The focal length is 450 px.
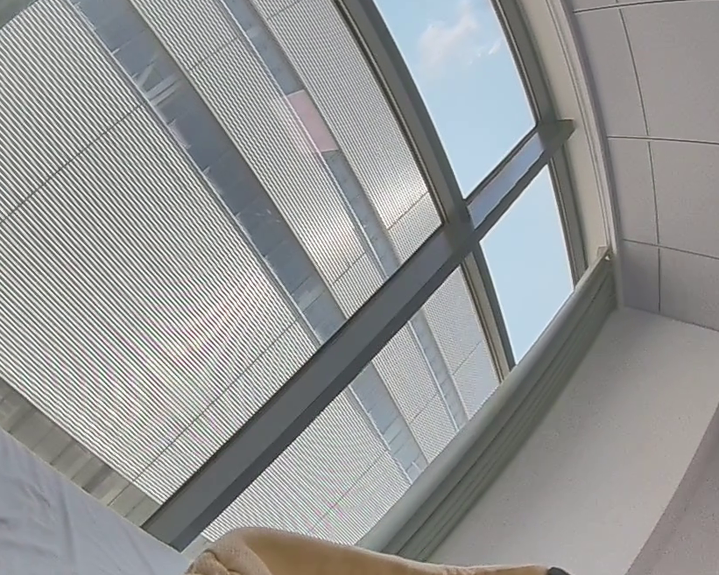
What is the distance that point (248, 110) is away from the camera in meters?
1.319

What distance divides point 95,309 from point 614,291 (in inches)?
113.64

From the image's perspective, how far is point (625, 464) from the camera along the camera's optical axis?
2.053 metres

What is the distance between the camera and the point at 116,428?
1150 millimetres

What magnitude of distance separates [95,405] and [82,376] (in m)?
0.098

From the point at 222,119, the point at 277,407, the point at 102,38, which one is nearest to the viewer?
the point at 102,38

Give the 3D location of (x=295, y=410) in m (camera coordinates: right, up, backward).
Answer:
(-0.205, -0.406, -1.472)

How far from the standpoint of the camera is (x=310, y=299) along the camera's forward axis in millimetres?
1574

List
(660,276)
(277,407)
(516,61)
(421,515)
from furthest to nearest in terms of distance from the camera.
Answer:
(660,276) → (516,61) → (421,515) → (277,407)

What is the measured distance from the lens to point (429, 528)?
1906mm

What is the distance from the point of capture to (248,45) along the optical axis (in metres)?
1.294

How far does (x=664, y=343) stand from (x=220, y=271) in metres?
2.546

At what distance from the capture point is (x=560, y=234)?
258.9cm

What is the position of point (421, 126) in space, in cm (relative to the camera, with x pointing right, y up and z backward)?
(24.3, 59.9, -172.0)

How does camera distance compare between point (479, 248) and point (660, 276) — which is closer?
point (479, 248)

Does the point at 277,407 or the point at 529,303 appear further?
the point at 529,303

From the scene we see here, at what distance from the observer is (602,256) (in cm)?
264.6

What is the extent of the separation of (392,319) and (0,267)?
126.4cm

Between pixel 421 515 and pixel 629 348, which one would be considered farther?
pixel 629 348

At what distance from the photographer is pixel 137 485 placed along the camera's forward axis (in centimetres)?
122.1

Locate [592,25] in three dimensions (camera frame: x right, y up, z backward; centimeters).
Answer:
(107.3, 117.6, -189.8)

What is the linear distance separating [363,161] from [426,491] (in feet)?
4.430

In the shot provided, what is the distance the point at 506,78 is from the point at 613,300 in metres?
1.523
